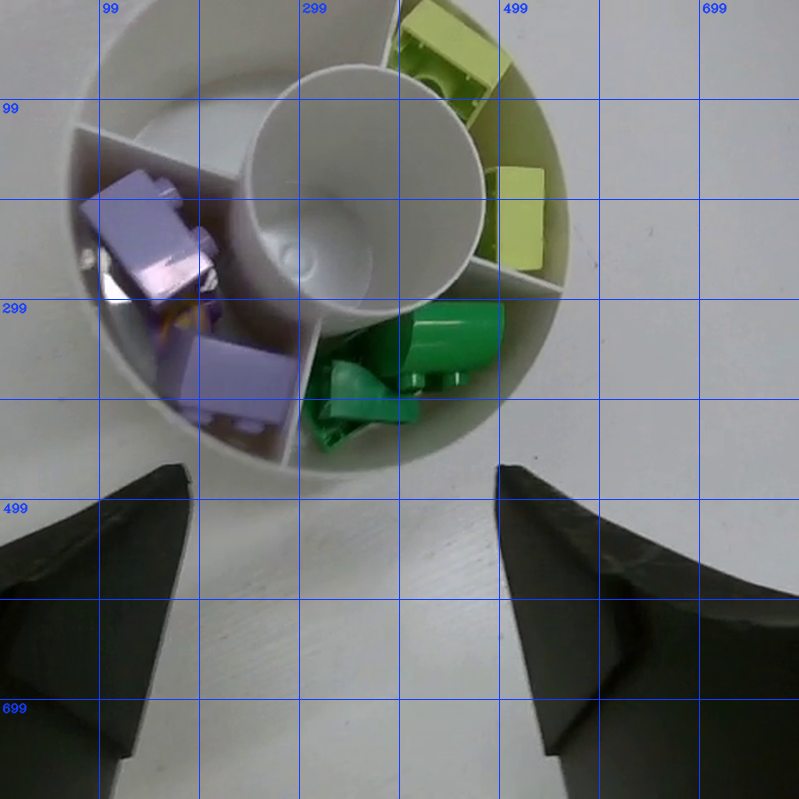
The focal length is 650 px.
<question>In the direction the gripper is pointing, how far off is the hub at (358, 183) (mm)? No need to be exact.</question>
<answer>109 mm</answer>
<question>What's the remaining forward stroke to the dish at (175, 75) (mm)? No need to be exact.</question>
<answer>138 mm</answer>
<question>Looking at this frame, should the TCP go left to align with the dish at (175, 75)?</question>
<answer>yes</answer>
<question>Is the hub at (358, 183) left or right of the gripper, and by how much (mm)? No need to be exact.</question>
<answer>right by 5 mm</answer>
